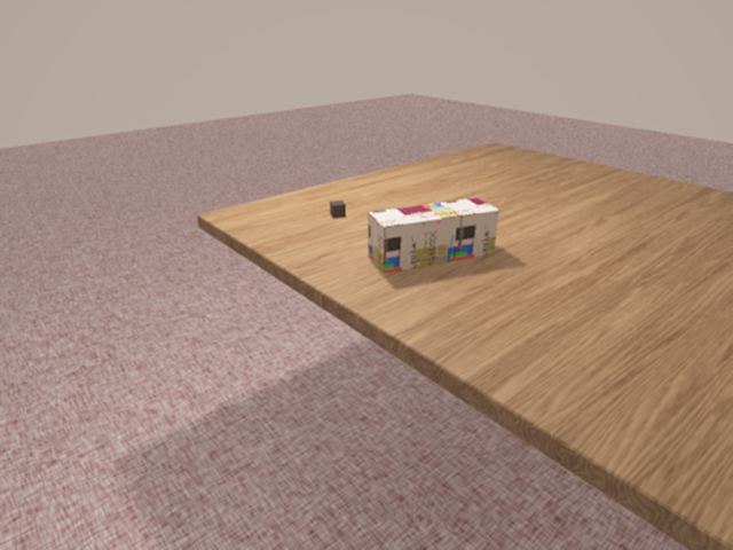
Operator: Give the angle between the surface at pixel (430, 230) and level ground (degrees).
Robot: 90 degrees
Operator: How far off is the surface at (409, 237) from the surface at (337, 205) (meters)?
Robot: 0.26 meters
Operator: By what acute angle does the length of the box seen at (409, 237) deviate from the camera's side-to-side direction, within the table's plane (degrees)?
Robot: 21 degrees
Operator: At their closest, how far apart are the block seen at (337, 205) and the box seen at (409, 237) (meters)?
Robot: 0.19 meters
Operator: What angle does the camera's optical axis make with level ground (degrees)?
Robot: 27 degrees
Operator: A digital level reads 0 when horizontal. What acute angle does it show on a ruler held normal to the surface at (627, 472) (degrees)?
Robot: 89 degrees
